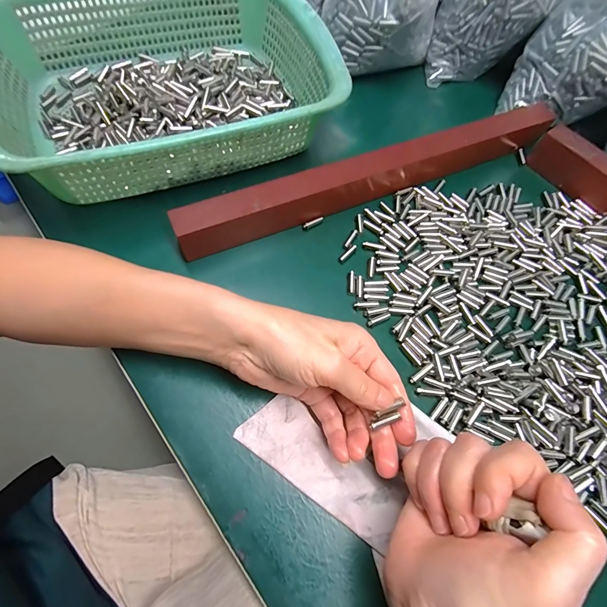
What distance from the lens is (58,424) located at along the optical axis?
0.45 meters

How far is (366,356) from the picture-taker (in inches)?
8.55

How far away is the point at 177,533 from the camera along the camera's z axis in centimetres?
32.8

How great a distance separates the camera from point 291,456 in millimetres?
231

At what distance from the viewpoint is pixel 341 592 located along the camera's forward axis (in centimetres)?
20.4

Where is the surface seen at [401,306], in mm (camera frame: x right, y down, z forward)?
(82, 2, 285)

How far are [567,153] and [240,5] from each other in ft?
1.22

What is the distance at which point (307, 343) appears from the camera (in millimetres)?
191

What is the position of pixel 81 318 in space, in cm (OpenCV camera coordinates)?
(-13.7, 0.9, 21.1)

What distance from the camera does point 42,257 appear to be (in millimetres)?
227

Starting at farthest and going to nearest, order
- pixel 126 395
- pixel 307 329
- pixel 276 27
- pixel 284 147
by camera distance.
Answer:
pixel 126 395 > pixel 276 27 > pixel 284 147 > pixel 307 329

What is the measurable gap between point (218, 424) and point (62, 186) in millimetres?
214

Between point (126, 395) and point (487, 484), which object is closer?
point (487, 484)

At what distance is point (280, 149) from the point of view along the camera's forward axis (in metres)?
0.32

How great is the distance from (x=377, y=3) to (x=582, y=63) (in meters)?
0.21

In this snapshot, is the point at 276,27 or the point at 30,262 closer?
the point at 30,262

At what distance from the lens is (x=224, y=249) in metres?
0.30

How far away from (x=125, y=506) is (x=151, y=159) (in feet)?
1.08

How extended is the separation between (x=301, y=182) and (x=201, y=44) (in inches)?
9.69

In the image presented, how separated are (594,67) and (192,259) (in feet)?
1.39

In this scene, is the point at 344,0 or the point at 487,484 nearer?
the point at 487,484

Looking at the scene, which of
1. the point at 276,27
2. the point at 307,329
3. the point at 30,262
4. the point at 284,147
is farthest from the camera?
the point at 276,27

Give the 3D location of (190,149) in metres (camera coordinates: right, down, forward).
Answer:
(-0.091, -0.124, 0.275)
